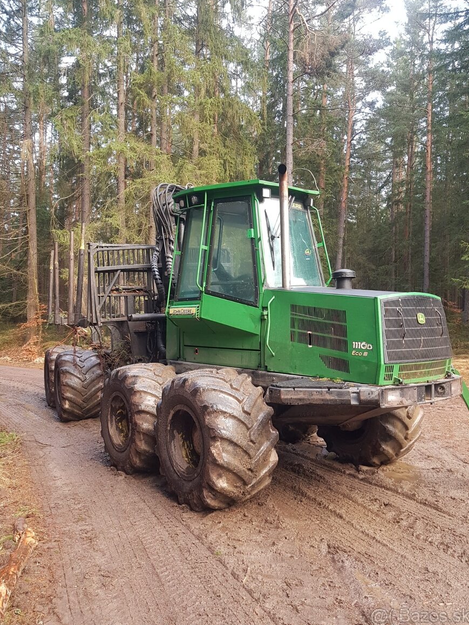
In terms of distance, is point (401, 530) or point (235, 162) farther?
point (235, 162)

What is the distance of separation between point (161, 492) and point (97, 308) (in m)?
3.76

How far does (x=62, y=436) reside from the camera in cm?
783

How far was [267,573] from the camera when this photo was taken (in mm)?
3620

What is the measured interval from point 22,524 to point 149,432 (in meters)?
1.61

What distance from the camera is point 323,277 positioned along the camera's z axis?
6.07 metres

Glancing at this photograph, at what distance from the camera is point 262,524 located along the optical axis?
4.47 m

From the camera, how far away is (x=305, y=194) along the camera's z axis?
596 centimetres

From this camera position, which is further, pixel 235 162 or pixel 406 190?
pixel 406 190

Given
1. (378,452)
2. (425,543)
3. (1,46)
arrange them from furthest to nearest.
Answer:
1. (1,46)
2. (378,452)
3. (425,543)

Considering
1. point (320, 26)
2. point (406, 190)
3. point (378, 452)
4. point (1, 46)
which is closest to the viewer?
point (378, 452)

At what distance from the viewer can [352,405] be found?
171 inches

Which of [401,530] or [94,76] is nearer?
[401,530]

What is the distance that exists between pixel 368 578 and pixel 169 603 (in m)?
1.38

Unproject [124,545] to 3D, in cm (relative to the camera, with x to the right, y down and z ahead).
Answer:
(-88, 187, 409)

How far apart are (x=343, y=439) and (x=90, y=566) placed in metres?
3.52

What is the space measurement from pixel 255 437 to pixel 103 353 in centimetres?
507

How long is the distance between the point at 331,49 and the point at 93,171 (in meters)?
9.30

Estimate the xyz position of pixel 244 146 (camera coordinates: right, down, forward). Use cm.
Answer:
(37, -632, 1929)

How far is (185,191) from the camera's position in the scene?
5894 millimetres

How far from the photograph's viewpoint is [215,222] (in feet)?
18.5

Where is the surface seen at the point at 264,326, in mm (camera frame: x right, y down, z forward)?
(307, 142, 5267)

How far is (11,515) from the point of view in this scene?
4.66 m
